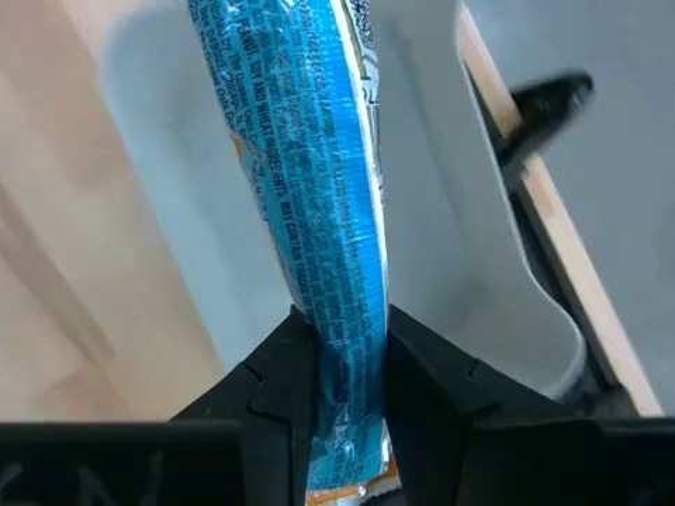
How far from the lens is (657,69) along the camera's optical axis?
118.8 cm

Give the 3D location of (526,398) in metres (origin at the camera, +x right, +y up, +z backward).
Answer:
(0.027, -0.021, -0.066)

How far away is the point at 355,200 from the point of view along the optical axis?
0.081m

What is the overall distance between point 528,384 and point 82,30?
27.1 cm

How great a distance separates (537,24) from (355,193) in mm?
1258

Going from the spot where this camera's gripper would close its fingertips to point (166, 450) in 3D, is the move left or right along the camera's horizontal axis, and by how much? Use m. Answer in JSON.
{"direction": "left", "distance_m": 0.017}

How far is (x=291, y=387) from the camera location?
6.7 cm

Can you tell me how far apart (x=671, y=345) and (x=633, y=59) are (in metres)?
0.757

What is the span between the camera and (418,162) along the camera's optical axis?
254mm

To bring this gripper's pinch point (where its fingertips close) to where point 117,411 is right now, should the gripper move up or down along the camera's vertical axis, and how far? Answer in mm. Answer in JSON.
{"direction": "down", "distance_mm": 69}

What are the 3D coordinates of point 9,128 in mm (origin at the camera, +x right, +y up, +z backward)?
(-165, 63, -219)

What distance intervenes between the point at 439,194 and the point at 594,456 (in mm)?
226

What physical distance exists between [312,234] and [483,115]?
0.631ft

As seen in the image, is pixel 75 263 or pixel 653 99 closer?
pixel 75 263

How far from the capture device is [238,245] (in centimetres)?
24.4

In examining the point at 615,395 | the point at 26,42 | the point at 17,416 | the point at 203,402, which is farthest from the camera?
the point at 615,395

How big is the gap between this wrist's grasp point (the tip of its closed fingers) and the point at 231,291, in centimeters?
15.0

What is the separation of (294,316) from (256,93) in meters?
0.045

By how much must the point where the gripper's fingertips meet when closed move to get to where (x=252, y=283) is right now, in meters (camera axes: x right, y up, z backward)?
(-0.051, 0.002, -0.138)

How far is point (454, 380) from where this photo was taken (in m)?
0.071

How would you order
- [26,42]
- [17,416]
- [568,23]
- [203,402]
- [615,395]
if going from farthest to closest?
[568,23], [615,395], [17,416], [26,42], [203,402]

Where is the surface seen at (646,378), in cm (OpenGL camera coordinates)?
(18.8, -7.7, -28.9)

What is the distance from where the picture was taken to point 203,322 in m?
0.245

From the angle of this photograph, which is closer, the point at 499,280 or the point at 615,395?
the point at 499,280

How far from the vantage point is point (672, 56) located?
1.192 metres

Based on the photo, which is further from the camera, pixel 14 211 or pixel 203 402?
pixel 14 211

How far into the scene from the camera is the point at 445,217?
26.0 centimetres
